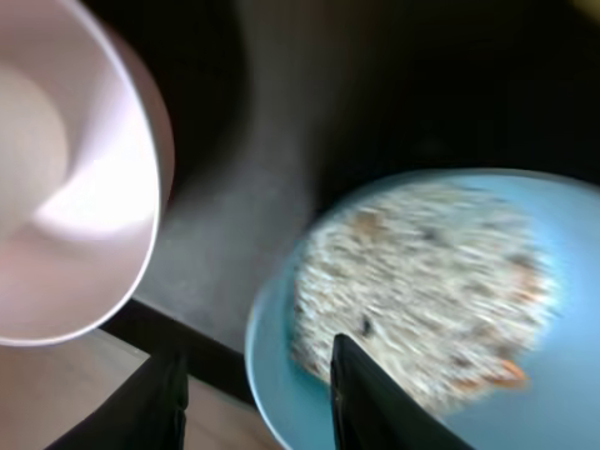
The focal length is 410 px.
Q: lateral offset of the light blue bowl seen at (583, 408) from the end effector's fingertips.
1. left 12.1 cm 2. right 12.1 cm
2. right 12.1 cm
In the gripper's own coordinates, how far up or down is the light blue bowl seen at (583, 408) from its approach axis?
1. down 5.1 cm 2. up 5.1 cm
1. down 5.1 cm
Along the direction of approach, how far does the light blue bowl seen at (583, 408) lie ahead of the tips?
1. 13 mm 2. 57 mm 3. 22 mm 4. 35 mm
4. 35 mm
